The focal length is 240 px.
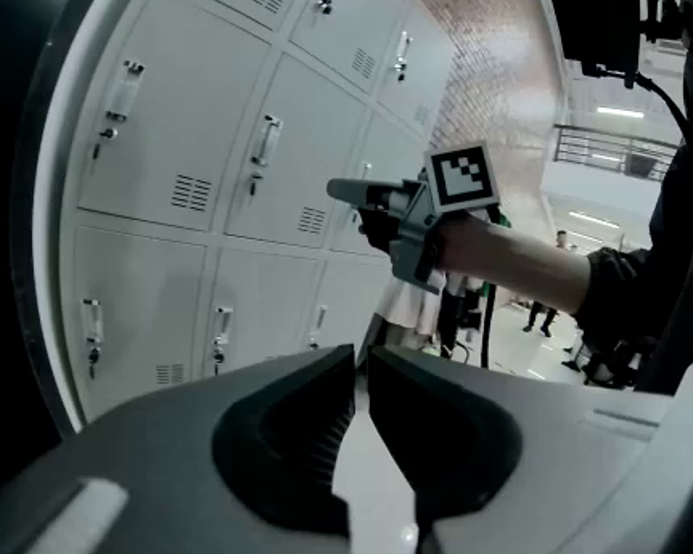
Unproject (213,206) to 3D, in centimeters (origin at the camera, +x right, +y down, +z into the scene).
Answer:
(-27.5, -13.6, 45.0)

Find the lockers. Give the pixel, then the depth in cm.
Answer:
(168, 129), 33.2 cm

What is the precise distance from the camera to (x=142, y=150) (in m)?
0.32

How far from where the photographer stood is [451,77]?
121.0 cm

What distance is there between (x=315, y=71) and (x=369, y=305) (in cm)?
76.7

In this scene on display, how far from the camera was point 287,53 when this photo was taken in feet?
1.23

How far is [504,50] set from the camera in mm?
1428

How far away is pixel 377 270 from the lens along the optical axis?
0.86 m

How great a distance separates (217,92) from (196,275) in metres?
0.38

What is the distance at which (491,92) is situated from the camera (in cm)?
154.7

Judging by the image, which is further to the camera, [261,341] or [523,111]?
[523,111]

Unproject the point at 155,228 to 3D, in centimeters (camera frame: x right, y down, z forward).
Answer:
(-37.0, -7.9, 39.8)

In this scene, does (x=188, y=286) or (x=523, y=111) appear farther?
(x=523, y=111)

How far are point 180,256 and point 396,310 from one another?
1019 mm

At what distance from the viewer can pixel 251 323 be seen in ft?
2.07

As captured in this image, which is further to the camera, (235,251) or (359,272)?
(359,272)

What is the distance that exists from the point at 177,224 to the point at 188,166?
115 mm

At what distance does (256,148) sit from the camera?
0.45m
